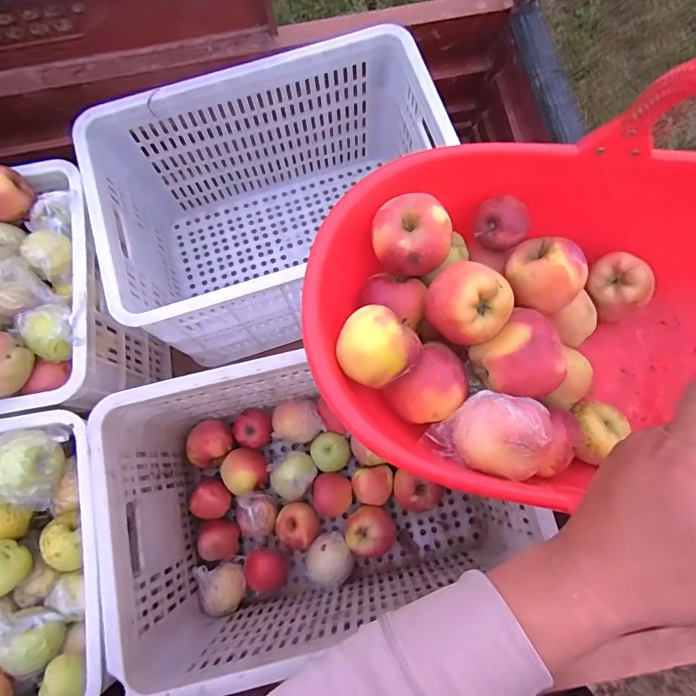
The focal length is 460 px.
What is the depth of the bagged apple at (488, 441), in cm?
42.2
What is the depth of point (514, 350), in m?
0.417
